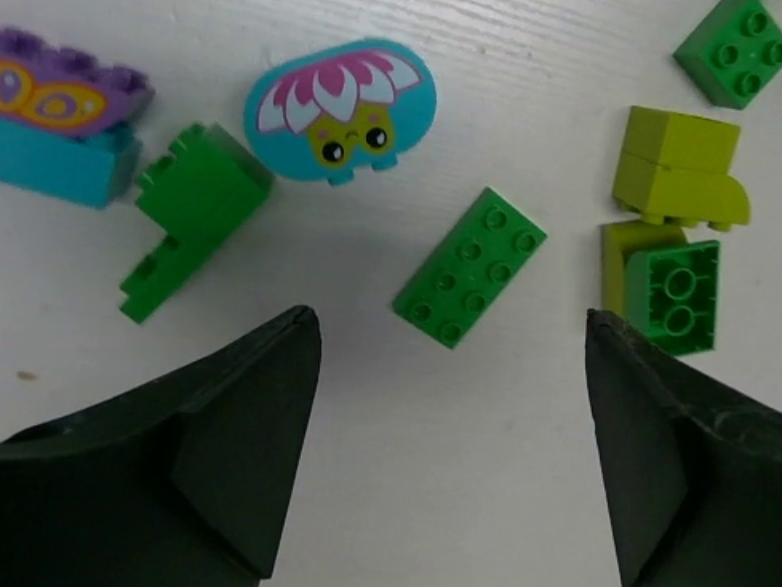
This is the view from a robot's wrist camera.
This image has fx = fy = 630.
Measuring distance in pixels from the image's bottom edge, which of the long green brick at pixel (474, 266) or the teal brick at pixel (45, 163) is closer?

the long green brick

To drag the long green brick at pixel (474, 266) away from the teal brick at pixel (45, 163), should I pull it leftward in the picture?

no

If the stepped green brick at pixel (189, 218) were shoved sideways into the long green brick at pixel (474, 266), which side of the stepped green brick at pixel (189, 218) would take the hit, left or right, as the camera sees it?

right

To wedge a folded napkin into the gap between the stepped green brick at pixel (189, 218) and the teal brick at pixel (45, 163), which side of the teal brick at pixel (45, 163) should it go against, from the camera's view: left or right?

right

